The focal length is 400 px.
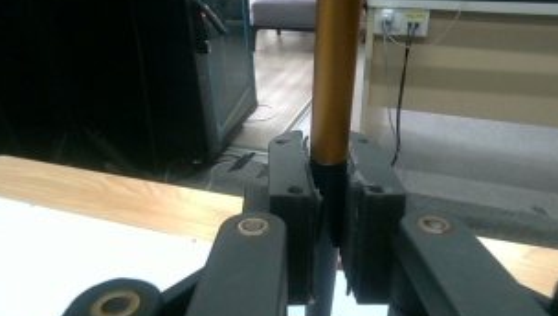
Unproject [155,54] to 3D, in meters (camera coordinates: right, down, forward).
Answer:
(-0.405, -0.338, 1.335)

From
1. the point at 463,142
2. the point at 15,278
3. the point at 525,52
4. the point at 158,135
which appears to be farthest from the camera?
the point at 463,142

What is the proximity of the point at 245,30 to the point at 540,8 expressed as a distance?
120.5 cm

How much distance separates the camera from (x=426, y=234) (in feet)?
0.238

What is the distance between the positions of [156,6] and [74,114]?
476 mm

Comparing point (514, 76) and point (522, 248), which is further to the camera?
point (514, 76)

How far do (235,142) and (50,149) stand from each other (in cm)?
79.5

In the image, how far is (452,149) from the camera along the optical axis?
1.854 m

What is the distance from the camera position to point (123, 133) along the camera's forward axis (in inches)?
57.05

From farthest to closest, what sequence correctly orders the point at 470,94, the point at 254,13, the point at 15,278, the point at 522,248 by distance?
the point at 254,13 > the point at 470,94 > the point at 522,248 > the point at 15,278

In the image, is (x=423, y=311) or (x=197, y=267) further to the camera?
(x=197, y=267)

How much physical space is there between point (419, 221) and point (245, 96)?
78.39 inches

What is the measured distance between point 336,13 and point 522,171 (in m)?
1.883

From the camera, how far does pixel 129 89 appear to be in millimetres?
1342

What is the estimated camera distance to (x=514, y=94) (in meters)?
1.281

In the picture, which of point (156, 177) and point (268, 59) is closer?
point (156, 177)

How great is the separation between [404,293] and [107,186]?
0.480 metres

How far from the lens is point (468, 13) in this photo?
47.74 inches

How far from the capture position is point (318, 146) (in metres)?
0.096

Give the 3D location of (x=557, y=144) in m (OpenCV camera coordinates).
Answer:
(1.321, -0.065, 1.848)

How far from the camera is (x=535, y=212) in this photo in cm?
142.9

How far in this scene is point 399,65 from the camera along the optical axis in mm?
1362

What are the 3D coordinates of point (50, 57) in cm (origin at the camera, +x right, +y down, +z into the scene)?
(-72.4, -31.6, 129.6)
